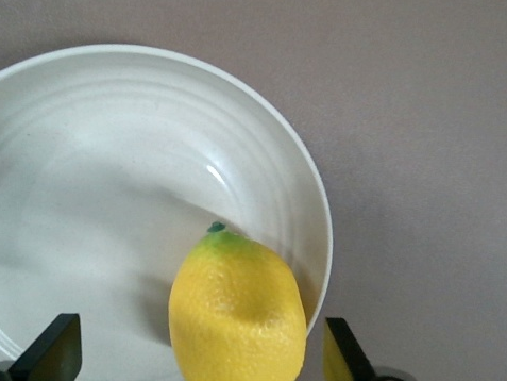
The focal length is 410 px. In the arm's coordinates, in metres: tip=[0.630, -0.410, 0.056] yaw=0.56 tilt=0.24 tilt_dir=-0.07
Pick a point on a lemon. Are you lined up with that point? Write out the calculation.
Lemon: at (237, 320)
Spot straight below the gripper: (202, 335)
Gap right in the picture: about 0.013 m
Gap up in the picture: about 0.006 m
Picture right, in the arm's axes = (cos(yaw), sin(yaw)) = (cos(0.56), sin(0.56)) = (0.847, 0.531)
Picture up, in the arm's axes = (-sin(yaw), cos(yaw)) = (-0.531, 0.847)
Move = gap right * picture right + gap up * picture up = 0.013 * (0.847, 0.531) + 0.006 * (-0.531, 0.847) = (0.008, 0.012) m
Goal = tip + move = (0.630, -0.410) + (0.008, 0.012) = (0.638, -0.398) m
Length of the move = sqrt(0.008^2 + 0.012^2) = 0.014 m
Lined up (within 0.02 m)? 0.014 < 0.02, so yes
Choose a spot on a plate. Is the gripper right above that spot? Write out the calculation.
Plate: at (45, 187)
Spot straight below the gripper: (202, 335)
Gap right in the picture: about -0.065 m
Gap up in the picture: about 0.054 m
Picture right, in the arm's axes = (cos(yaw), sin(yaw)) = (cos(0.56), sin(0.56)) = (0.847, 0.531)
Picture up, in the arm's axes = (-sin(yaw), cos(yaw)) = (-0.531, 0.847)
Move = gap right * picture right + gap up * picture up = -0.065 * (0.847, 0.531) + 0.054 * (-0.531, 0.847) = (-0.084, 0.011) m
Goal = tip + move = (0.630, -0.410) + (-0.084, 0.011) = (0.546, -0.399) m
Length of the move = sqrt((-0.084)^2 + 0.011^2) = 0.085 m
Lined up (within 0.02 m)? 0.085 >= 0.02, so no
